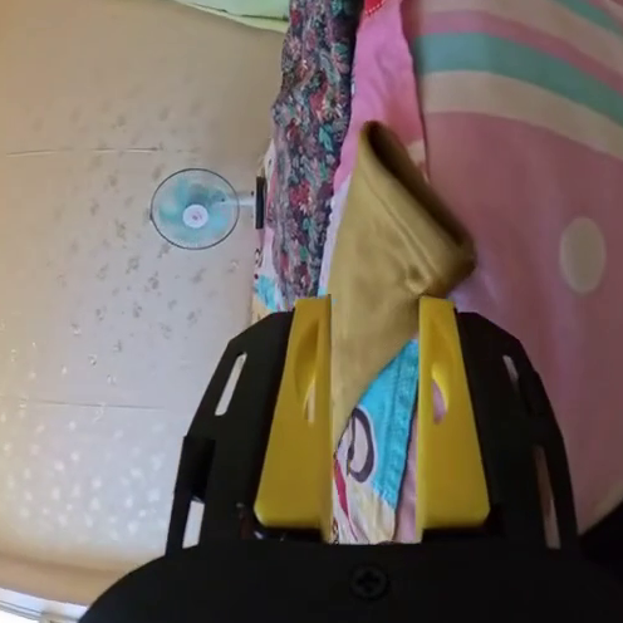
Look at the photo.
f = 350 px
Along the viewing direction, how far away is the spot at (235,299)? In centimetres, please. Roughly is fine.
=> 190 centimetres
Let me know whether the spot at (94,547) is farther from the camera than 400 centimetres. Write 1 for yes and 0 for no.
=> 0
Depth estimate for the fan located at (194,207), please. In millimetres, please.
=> 1427 millimetres
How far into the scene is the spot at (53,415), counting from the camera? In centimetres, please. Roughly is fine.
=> 180 centimetres
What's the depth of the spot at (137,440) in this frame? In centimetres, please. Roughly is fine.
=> 194 centimetres
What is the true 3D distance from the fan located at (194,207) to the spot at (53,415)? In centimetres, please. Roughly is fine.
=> 155 centimetres
